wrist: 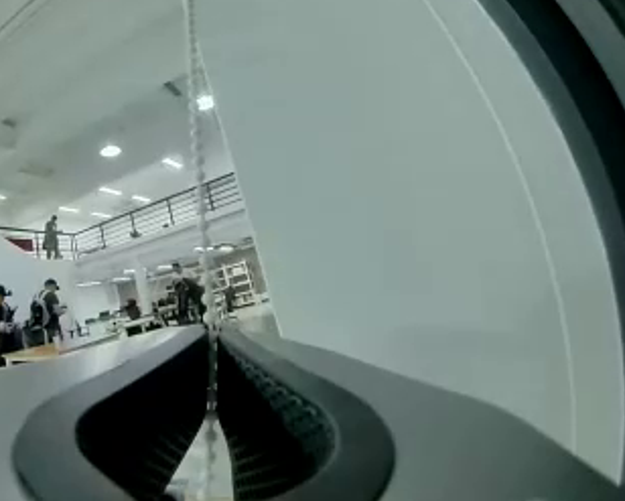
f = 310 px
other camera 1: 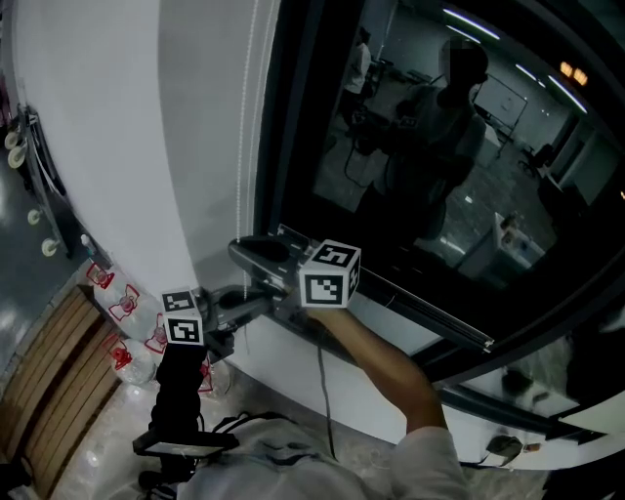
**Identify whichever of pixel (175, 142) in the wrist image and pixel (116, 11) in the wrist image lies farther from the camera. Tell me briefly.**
It would be pixel (175, 142) in the wrist image.

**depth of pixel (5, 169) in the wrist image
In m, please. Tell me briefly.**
Somewhere near 1.48 metres.

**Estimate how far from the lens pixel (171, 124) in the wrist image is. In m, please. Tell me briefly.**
It's about 3.09 metres away.

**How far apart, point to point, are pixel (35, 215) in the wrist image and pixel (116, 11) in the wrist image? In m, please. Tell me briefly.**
Just about 3.71 metres.

